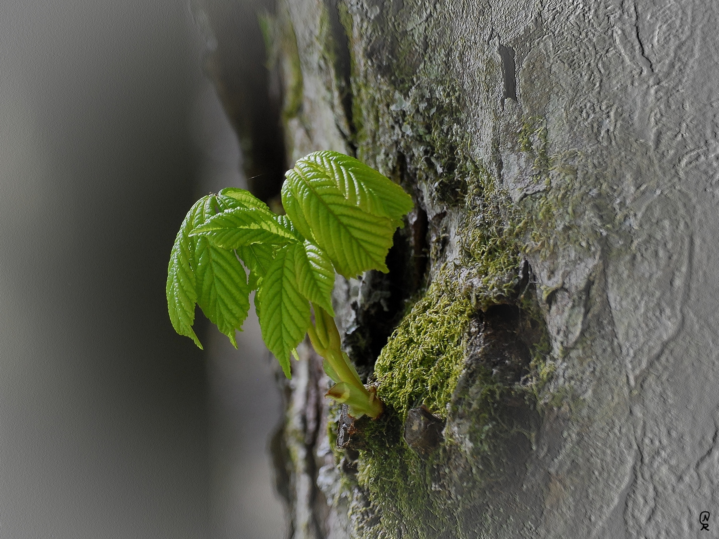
Based on the photo, the length of the green leaf located at column 205, row 277 is estimated at 2.0 inches.
The longest side of the leaf cluster located at column 283, row 248 is approximately 3.5 inches.
From the lens, the knot on bark located at column 423, row 430 is about 7.4 inches away.
